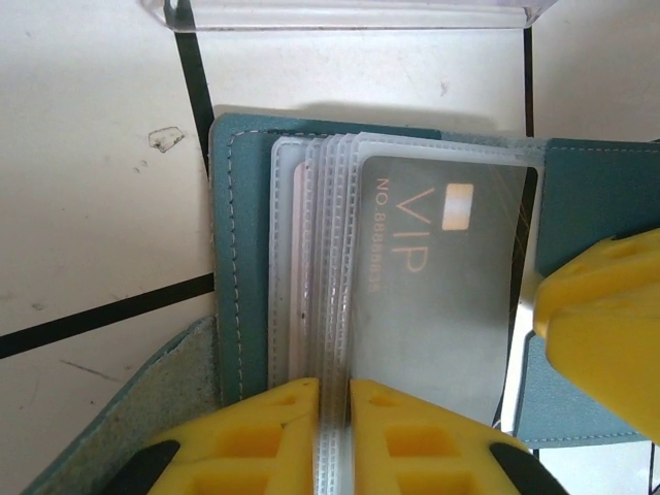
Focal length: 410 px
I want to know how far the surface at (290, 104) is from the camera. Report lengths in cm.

approx. 8.8 cm

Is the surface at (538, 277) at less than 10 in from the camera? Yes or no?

yes

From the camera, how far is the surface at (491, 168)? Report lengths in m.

approx. 0.098 m

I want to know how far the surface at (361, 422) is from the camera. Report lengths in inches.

approx. 2.7 in

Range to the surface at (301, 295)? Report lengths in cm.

approx. 8.8 cm

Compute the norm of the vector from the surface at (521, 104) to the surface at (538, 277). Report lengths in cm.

approx. 5.3 cm

